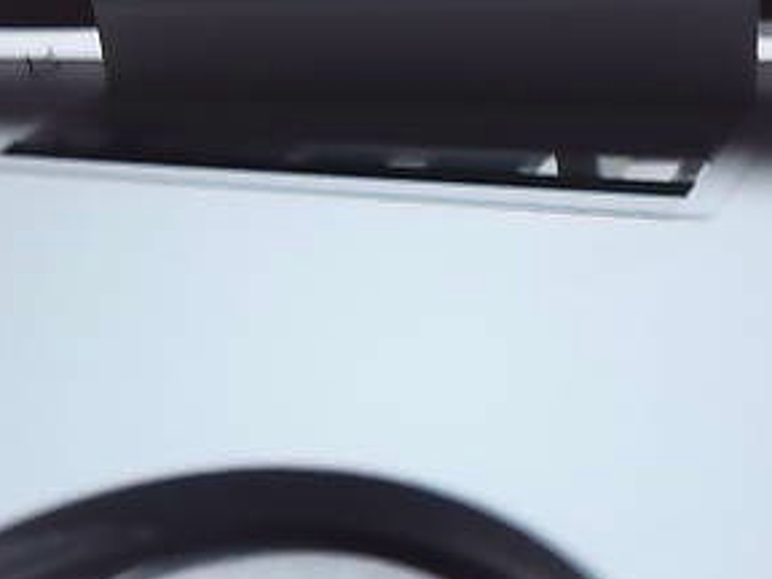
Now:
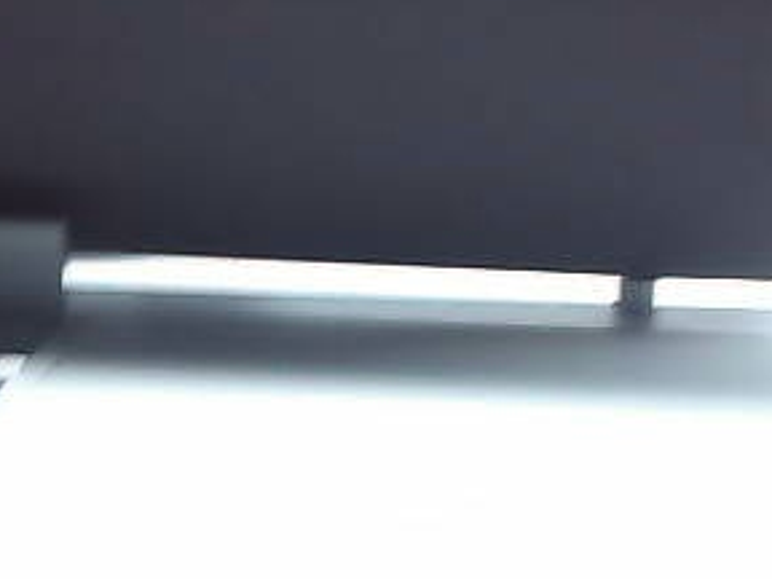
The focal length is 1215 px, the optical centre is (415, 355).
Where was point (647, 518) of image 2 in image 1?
out of view
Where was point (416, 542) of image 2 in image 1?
out of view
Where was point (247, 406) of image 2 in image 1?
out of view
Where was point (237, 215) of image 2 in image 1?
out of view
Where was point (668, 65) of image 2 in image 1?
out of view
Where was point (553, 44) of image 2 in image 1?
out of view
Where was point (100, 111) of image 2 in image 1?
out of view
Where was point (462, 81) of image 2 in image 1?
out of view
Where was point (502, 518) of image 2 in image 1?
out of view
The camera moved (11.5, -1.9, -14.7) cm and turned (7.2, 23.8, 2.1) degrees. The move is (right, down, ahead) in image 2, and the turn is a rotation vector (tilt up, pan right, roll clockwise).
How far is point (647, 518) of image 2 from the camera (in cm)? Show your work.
Match in image 1: out of view, so can't triangulate
Depth ≈ 49.3 cm
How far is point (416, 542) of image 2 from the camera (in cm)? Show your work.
Match in image 1: out of view, so can't triangulate
Depth ≈ 47.8 cm
